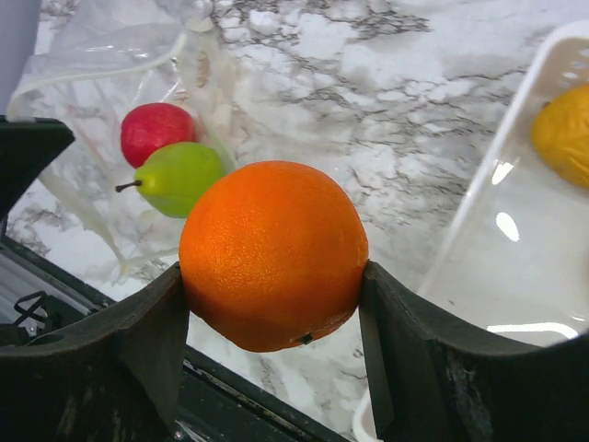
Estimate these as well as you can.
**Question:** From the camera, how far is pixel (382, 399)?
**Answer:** Seen from the camera, pixel (382, 399) lies at a depth of 10.4 cm.

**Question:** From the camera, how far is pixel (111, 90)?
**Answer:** Seen from the camera, pixel (111, 90) lies at a depth of 46.2 cm.

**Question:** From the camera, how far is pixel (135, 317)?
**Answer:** Seen from the camera, pixel (135, 317) lies at a depth of 8.8 cm.

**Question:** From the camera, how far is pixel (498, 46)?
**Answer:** Seen from the camera, pixel (498, 46) lies at a depth of 28.2 cm.

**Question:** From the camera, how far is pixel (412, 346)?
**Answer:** Seen from the camera, pixel (412, 346) lies at a depth of 7.6 cm.

